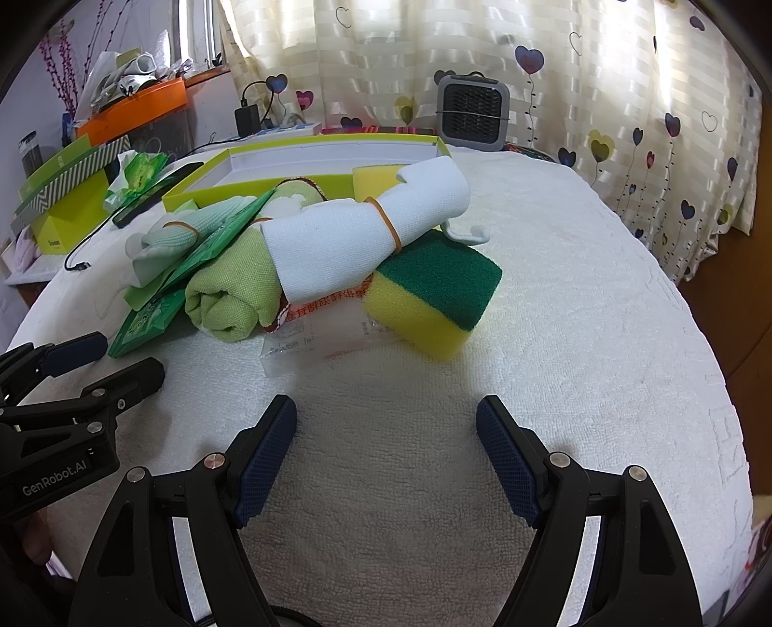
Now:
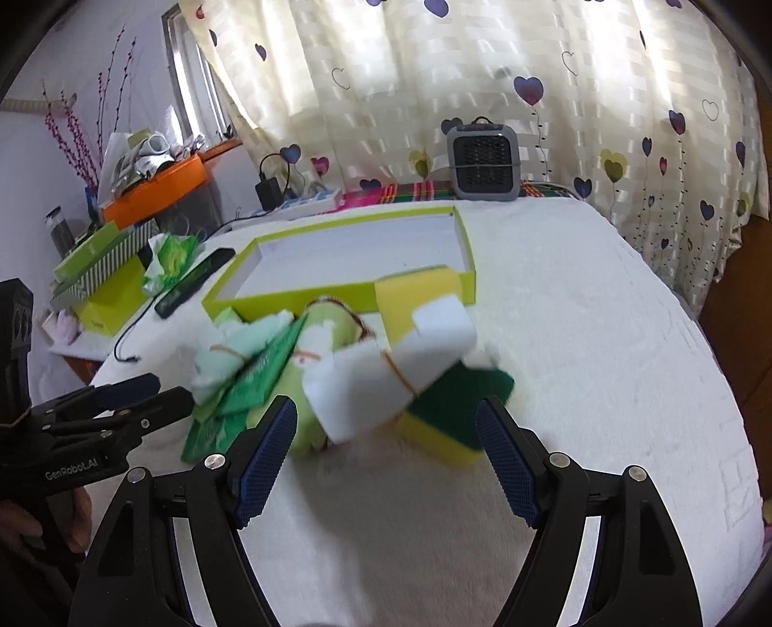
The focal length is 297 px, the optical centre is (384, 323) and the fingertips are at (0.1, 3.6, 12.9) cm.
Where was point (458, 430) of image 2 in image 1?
[441, 302]
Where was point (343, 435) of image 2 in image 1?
[306, 284]
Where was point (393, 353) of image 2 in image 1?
[376, 197]
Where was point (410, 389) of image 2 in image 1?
[392, 235]
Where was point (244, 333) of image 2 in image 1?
[202, 213]
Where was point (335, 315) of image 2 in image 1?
[305, 192]
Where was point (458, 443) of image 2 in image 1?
[441, 316]
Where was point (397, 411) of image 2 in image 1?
[374, 265]
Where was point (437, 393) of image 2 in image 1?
[419, 256]
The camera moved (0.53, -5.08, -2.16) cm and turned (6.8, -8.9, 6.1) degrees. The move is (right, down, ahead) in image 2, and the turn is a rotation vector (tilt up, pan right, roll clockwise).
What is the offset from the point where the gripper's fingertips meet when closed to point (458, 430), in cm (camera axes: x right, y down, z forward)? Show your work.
Match in image 1: (441, 302)
Lens distortion: too large to triangulate
Depth ≈ 13.5 cm
Right of the camera ≈ 3.6 cm
Down from the camera ≈ 5.2 cm
From the fingertips = (right, down, depth) - fingertips = (3.6, 5.2, 13.5) - (0.1, 3.6, 12.9) = (3.5, 1.6, 0.6) cm
If I closed now, would that point be between the fingertips? maybe
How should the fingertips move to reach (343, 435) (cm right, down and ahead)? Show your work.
Match in image 1: (306, 284)
Lens distortion: small
With the camera's turn undone = (306, 284) rotated by (-6.8, 8.9, -6.1) degrees = (352, 326)
Disparity in y = 326 - 435 = -109 px
Pixels from centre = 326 - 323 = 3 px
Depth = (focal length * move down - pixels from centre * move ahead) / disparity = (297 * (-5.08) - 3 * (-2.16)) / (-109) = (-1508.76 - (-6.48)) / (-109) = -1502.28 / (-109) = 13.8 cm
Right of the camera ≈ -2.0 cm
Down from the camera ≈ 5.5 cm
From the fingertips = (right, down, depth) - fingertips = (-2.0, 5.5, 13.8) - (0.1, 3.6, 12.9) = (-2.1, 1.9, 0.9) cm
If I closed now, would that point be between the fingertips? no
